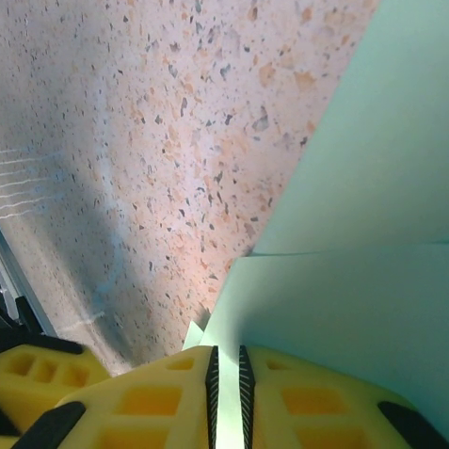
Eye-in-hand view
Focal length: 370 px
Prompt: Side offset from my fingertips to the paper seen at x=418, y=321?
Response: 29 mm right

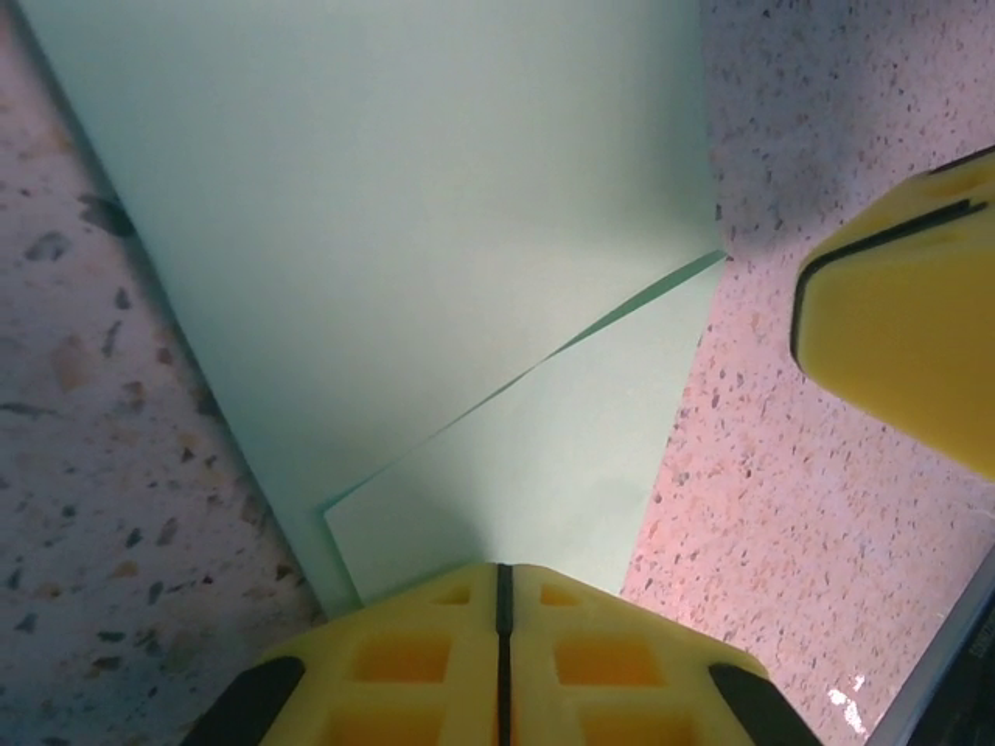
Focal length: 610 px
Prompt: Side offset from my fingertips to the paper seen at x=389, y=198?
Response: 15 mm left

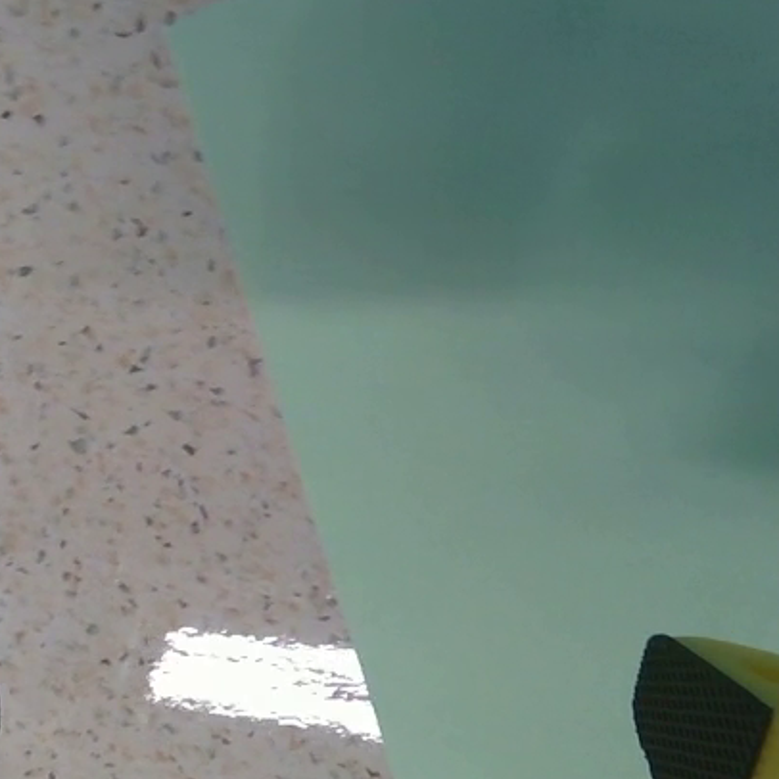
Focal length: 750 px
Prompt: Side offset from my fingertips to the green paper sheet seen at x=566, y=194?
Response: 40 mm right

